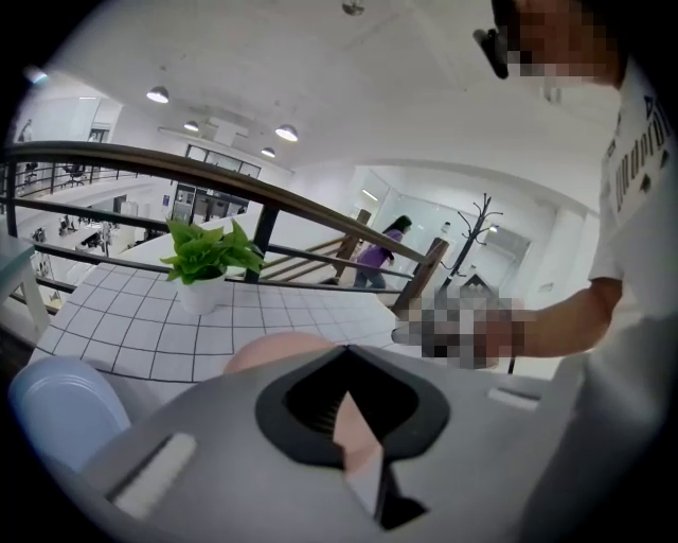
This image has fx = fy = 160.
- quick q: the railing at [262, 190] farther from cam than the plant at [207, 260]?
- yep
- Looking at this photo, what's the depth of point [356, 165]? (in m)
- 3.056 m
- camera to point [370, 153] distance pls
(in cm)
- 241.9 cm
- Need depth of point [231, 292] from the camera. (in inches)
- 14.3 in
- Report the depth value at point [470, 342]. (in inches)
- 8.1 in
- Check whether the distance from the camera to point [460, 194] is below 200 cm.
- nope
